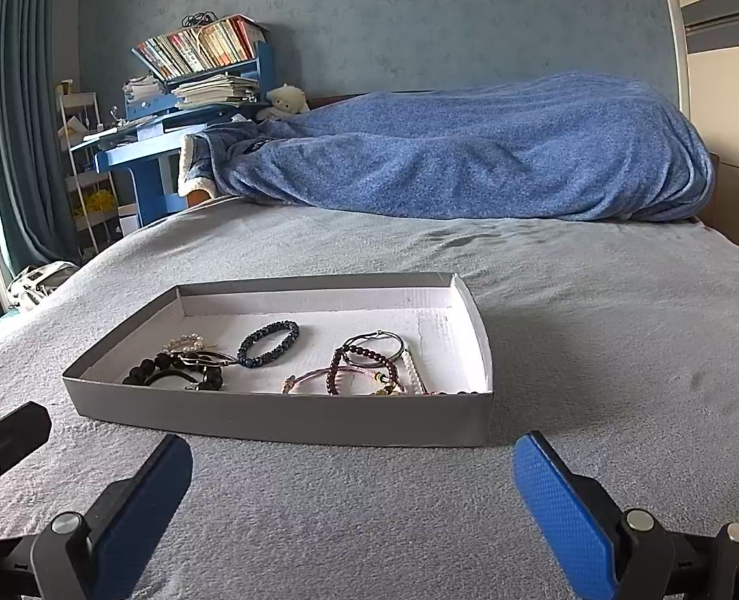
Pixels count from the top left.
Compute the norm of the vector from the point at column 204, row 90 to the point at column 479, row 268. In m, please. around 1.157 m
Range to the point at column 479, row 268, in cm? around 49.4 cm
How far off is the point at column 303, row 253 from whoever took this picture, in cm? around 58.8 cm
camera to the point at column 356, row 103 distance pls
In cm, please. around 116.7 cm
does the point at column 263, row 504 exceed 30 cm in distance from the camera no
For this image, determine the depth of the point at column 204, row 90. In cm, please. around 114.0 cm
